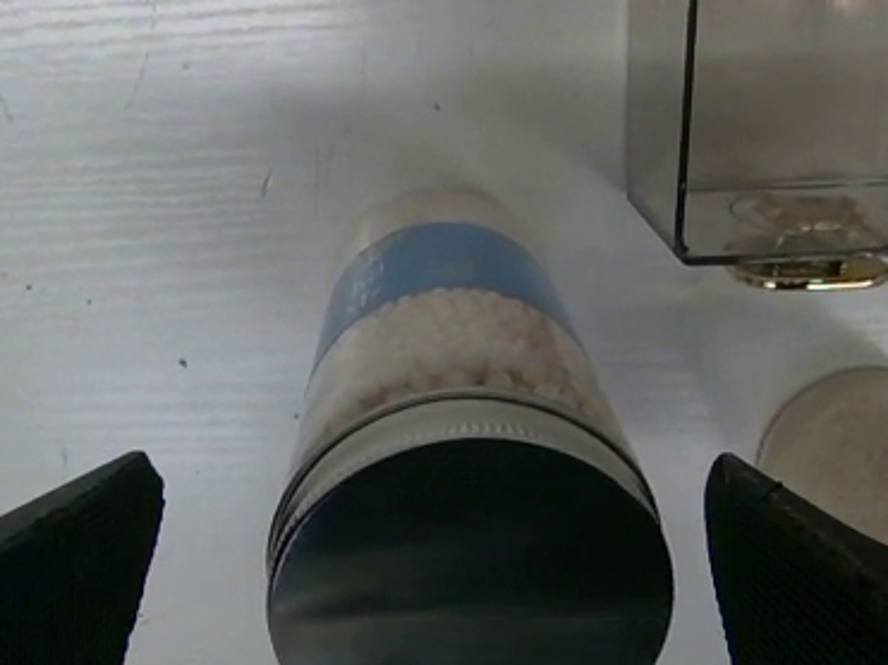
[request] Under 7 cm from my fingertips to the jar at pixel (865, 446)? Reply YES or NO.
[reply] NO.
